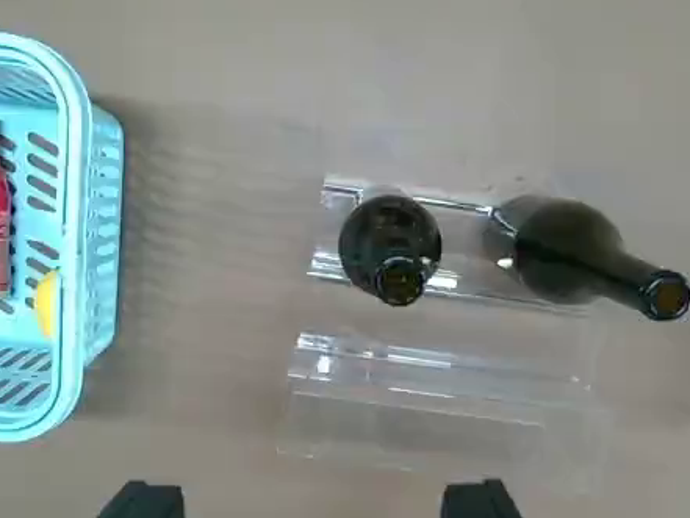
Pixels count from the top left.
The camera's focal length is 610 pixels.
What distance is pixel [227, 294] from the camera at? Reply in plain English.

Roughly 66.1 centimeters.

Estimate the camera's range to pixel [395, 136]. Reply in plain English.

64.1 centimeters, roughly.

If I'm looking through this camera, how far away is pixel [237, 432]? Reply in plain English.

That's 67.8 centimeters.

Which object lies further away from the lens, pixel [482, 471] or pixel [418, 223]? Reply in plain English.

Pixel [482, 471] is the farther one.

Work out how far pixel [626, 157] is from the camera's viewpoint. Reply in plain English.

The camera is 63.9 centimeters from pixel [626, 157].

Quick one: depth of pixel [305, 500]? Reply in plain English.

Pixel [305, 500] sits about 68.6 centimeters away.

Can you estimate how far pixel [237, 432] is from pixel [482, 471]? Reply in plain English.

It comes to 28.6 centimeters.

How much distance lies between pixel [395, 136] and pixel [418, 223], point to point? Reply in plain English.

Estimated: 25.3 centimeters.

